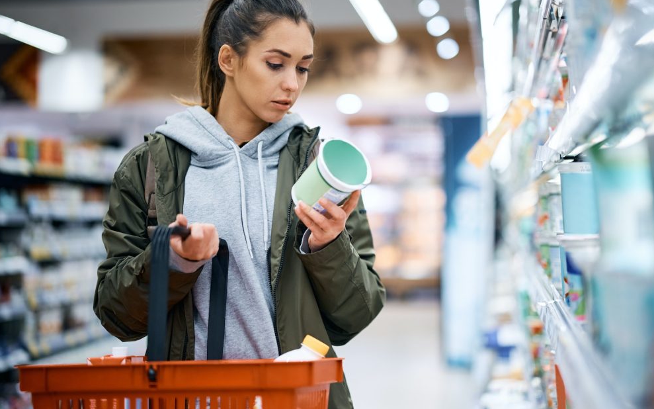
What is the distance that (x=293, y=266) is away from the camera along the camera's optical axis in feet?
5.12

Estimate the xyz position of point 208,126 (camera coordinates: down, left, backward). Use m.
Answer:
(-0.18, 0.27, -1.67)

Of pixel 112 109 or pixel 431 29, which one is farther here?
pixel 112 109

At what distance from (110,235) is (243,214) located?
0.96 feet

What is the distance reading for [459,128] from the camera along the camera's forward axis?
27.7ft

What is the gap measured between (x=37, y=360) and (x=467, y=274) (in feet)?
13.9

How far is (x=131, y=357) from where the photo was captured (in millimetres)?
1496

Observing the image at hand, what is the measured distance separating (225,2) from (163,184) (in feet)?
1.69

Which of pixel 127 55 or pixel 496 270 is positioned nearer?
pixel 496 270

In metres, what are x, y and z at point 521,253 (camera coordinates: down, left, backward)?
(0.26, -1.03, -3.83)

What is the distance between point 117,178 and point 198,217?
7.9 inches

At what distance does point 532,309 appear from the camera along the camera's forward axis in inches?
120

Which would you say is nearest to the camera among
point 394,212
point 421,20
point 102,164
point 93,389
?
point 93,389

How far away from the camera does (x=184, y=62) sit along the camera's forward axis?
9.36 meters

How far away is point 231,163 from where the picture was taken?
1.65 meters

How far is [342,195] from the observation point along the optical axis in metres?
1.36

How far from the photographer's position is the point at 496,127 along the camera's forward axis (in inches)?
96.4

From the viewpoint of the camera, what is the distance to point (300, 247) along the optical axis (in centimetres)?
153

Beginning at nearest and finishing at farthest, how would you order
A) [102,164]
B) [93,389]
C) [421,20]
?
1. [93,389]
2. [102,164]
3. [421,20]

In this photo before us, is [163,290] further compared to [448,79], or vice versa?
[448,79]

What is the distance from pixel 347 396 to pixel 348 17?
813 cm

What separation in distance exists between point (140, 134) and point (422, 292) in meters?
5.81

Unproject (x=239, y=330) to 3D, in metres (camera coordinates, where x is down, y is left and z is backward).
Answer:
(0.27, 0.19, -1.55)
